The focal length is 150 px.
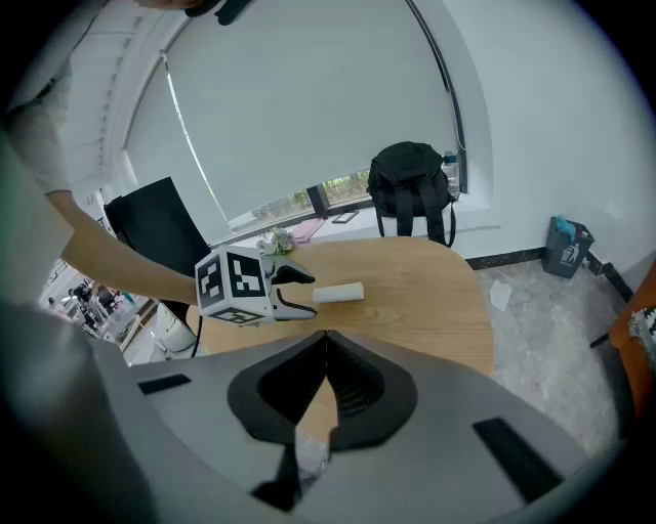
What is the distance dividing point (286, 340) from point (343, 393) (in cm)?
5.1

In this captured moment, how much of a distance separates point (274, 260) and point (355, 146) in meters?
0.79

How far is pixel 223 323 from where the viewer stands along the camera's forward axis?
1.226ft

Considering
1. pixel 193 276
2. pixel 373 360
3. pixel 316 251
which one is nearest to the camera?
pixel 373 360

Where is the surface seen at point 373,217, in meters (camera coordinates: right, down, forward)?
(0.245, -0.221, 0.807)

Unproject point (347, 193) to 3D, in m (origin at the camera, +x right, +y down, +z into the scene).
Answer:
(0.135, -0.441, 1.012)

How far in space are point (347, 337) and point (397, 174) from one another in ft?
2.41

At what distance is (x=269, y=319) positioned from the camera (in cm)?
17.9

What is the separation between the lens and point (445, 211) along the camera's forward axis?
1.913ft

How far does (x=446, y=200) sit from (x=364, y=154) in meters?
0.47

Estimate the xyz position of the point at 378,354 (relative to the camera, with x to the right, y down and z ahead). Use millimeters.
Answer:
(27, 51, 72)

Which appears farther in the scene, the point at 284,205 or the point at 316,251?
the point at 284,205

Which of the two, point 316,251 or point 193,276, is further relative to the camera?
point 193,276

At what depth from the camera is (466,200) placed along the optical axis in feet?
2.00

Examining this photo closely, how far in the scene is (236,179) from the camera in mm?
951

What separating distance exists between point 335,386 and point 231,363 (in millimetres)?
72

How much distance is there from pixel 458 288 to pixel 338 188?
37.11 inches

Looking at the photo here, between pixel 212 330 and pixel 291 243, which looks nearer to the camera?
pixel 212 330

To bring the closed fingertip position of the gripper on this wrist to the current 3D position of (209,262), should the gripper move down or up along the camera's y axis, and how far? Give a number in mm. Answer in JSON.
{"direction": "up", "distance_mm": 48}

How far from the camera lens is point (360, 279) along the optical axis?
1.173 feet

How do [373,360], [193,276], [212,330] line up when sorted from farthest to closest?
[193,276] → [212,330] → [373,360]

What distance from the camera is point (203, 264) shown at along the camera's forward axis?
154 millimetres

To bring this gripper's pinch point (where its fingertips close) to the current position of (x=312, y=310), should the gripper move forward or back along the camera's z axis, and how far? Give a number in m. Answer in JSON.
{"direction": "forward", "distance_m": 0.160}

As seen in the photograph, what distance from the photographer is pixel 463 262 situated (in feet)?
0.92

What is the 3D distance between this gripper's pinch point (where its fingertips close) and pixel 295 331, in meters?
0.22

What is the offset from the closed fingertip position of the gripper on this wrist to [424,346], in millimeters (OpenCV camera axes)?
(150, 78, 83)

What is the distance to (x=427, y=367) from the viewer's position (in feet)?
0.19
